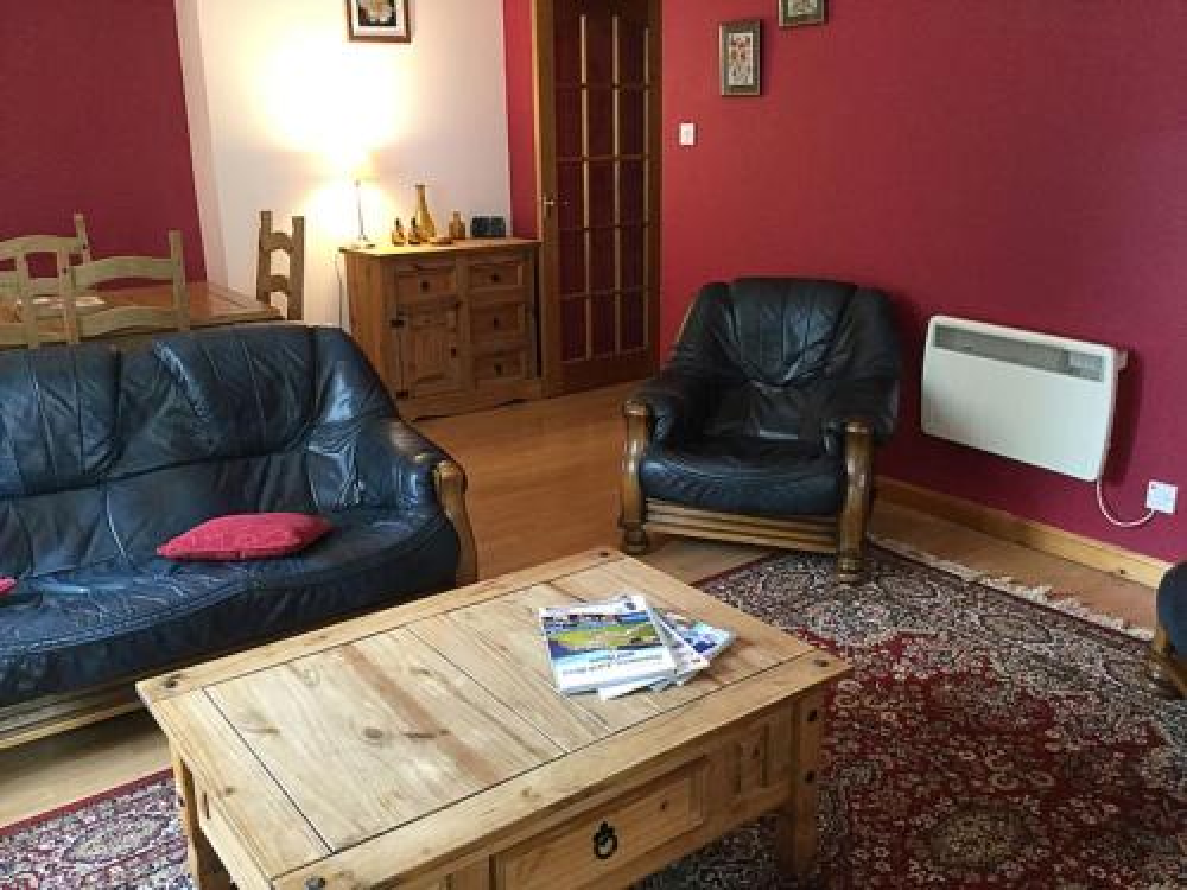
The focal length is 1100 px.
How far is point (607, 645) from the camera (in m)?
2.036
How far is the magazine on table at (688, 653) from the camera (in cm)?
204.5
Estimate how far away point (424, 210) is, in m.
5.258
